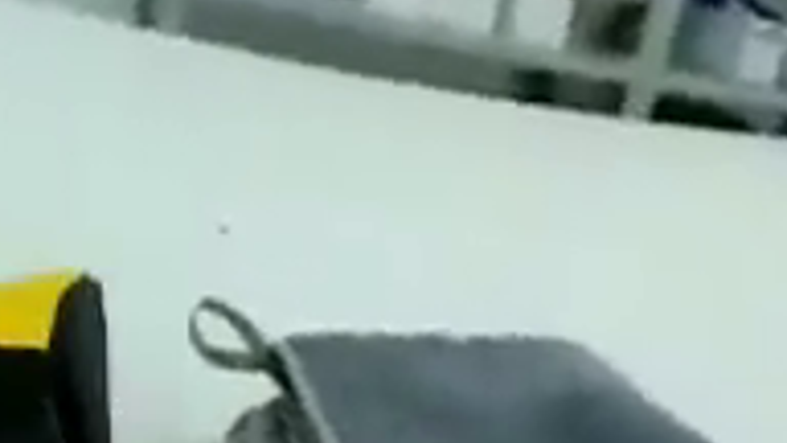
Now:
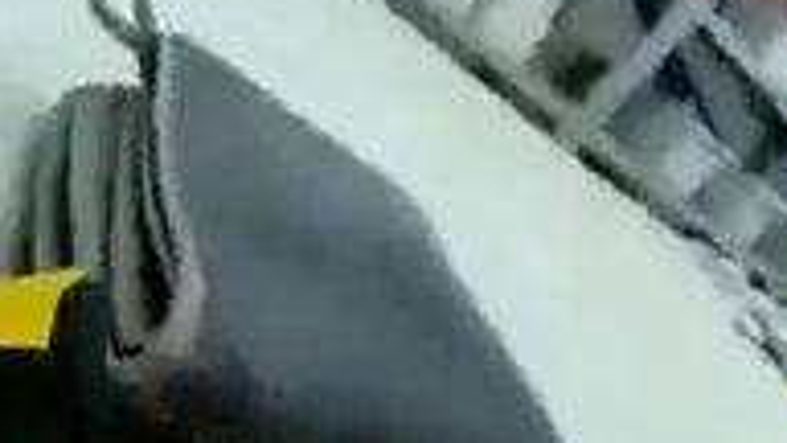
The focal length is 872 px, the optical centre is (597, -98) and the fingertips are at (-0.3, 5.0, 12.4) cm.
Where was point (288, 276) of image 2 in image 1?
out of view
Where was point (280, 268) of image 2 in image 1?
out of view
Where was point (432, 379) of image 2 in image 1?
out of view
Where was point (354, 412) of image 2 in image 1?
out of view
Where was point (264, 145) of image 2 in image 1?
[427, 388]
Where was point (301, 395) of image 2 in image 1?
out of view
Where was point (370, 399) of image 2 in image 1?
out of view
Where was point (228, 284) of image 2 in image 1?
out of view
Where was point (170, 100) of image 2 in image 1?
[317, 399]
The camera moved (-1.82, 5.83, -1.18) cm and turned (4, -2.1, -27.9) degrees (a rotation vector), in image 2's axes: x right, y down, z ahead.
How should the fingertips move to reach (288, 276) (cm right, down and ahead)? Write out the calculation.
Match in image 1: out of view, so can't triangulate
Depth ≈ 20.5 cm
Right of the camera ≈ -8.2 cm
Down from the camera ≈ 9.9 cm
Offset = (right, down, depth) − fingertips = (-8.2, 9.9, 20.5) − (-0.3, 5.0, 12.4) = (-7.9, 4.9, 8.1) cm
If I closed now, would that point be between the fingertips? no
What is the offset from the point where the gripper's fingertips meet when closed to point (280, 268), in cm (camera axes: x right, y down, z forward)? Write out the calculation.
Match in image 1: out of view, so can't triangulate
Depth ≈ 20.5 cm
Right of the camera ≈ -8.4 cm
Down from the camera ≈ 9.7 cm
Offset = (right, down, depth) − fingertips = (-8.4, 9.7, 20.5) − (-0.3, 5.0, 12.4) = (-8.1, 4.7, 8.1) cm
If I closed now, would that point be between the fingertips? no
